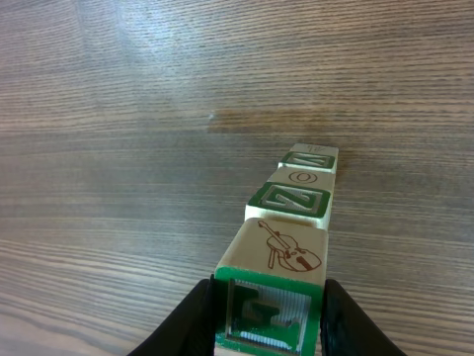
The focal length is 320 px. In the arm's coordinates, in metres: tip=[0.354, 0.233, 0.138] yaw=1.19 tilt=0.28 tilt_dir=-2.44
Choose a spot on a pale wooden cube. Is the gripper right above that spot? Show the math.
Pale wooden cube: at (313, 157)
Going straight down, the gripper lands at: (268, 294)
Offset right in the picture ~ -0.001 m
Offset up in the picture ~ 0.017 m
Picture right, in the arm's axes = (cos(yaw), sin(yaw)) = (cos(1.19), sin(1.19)) = (0.372, 0.928)
Picture up, in the arm's axes = (-sin(yaw), cos(yaw)) = (-0.928, 0.372)
Move = offset right * picture right + offset up * picture up = -0.001 * (0.372, 0.928) + 0.017 * (-0.928, 0.372) = (-0.016, 0.005) m
Goal = tip + move = (0.354, 0.233) + (-0.016, 0.005) = (0.338, 0.238) m
Distance to move = sqrt((-0.016)**2 + 0.005**2) = 0.017 m
Lined up (within 0.02 m)? 0.017 < 0.02, so yes
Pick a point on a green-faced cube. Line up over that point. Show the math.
Green-faced cube: at (274, 262)
Going straight down, the gripper lands at: (268, 294)
Offset right in the picture ~ 0.002 m
Offset up in the picture ~ 0.012 m
Picture right, in the arm's axes = (cos(yaw), sin(yaw)) = (cos(1.19), sin(1.19)) = (0.372, 0.928)
Picture up, in the arm's axes = (-sin(yaw), cos(yaw)) = (-0.928, 0.372)
Move = offset right * picture right + offset up * picture up = 0.002 * (0.372, 0.928) + 0.012 * (-0.928, 0.372) = (-0.010, 0.006) m
Goal = tip + move = (0.354, 0.233) + (-0.010, 0.006) = (0.344, 0.239) m
Distance to move = sqrt((-0.010)**2 + 0.006**2) = 0.012 m
Lined up already (within 0.02 m)? 0.012 < 0.02, so yes
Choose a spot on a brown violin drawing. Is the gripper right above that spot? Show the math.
Brown violin drawing: at (297, 260)
Going straight down, the gripper lands at: (268, 294)
Offset right in the picture ~ 0.008 m
Offset up in the picture ~ 0.011 m
Picture right, in the arm's axes = (cos(yaw), sin(yaw)) = (cos(1.19), sin(1.19)) = (0.372, 0.928)
Picture up, in the arm's axes = (-sin(yaw), cos(yaw)) = (-0.928, 0.372)
Move = offset right * picture right + offset up * picture up = 0.008 * (0.372, 0.928) + 0.011 * (-0.928, 0.372) = (-0.007, 0.012) m
Goal = tip + move = (0.354, 0.233) + (-0.007, 0.012) = (0.347, 0.245) m
Distance to move = sqrt((-0.007)**2 + 0.012**2) = 0.014 m
Lined up (within 0.02 m)? 0.014 < 0.02, so yes
